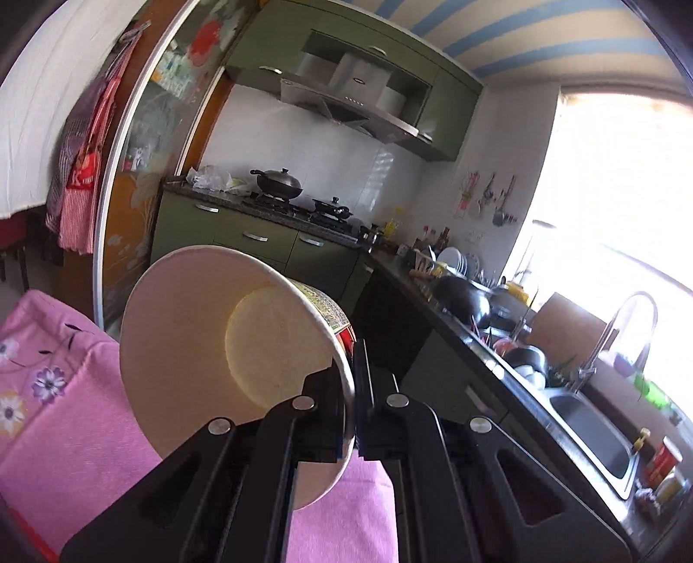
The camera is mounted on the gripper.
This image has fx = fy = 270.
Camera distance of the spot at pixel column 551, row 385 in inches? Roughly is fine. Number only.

23

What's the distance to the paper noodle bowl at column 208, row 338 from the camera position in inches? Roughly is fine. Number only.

6

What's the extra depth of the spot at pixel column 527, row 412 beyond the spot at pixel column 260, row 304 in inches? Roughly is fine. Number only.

11

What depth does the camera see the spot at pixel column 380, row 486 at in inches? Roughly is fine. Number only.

9

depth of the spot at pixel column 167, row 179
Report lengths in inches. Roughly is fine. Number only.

49

